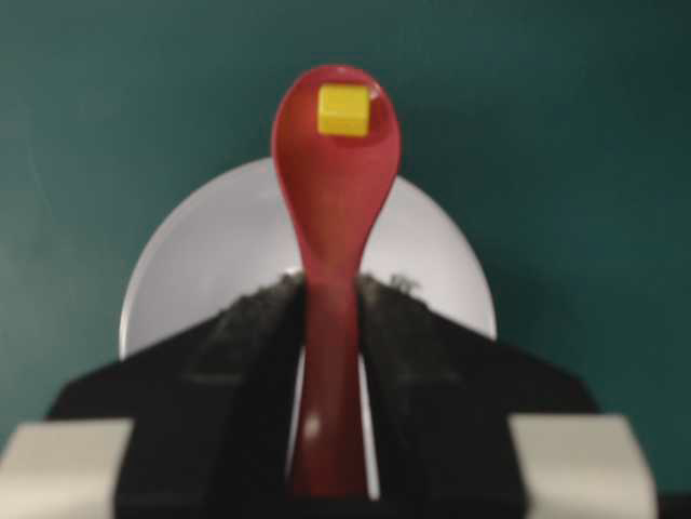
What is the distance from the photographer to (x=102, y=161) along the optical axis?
0.372 metres

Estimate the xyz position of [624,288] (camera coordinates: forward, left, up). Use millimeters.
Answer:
(361, -146, -10)

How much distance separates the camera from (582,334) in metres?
0.356

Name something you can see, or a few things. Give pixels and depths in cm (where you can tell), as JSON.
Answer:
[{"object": "spoon", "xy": [336, 195]}, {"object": "bowl", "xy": [217, 249], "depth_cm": 31.9}, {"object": "block", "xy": [343, 111]}]

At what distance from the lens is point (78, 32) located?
0.388 meters

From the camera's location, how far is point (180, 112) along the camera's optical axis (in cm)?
37.9

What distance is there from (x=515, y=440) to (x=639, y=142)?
1.144ft

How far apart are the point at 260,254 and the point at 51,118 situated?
5.71 inches

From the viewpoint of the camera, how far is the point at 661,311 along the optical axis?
35.8 cm

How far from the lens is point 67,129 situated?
0.376 metres

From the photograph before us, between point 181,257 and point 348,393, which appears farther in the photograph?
point 181,257

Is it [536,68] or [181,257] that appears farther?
[536,68]

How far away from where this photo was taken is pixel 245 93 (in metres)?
0.381

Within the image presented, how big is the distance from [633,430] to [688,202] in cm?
12.6

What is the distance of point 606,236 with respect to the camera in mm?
368

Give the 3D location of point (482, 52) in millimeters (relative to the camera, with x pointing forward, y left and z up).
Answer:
(390, -79, 121)

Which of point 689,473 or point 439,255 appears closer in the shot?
point 439,255

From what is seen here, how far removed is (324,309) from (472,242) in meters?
0.216
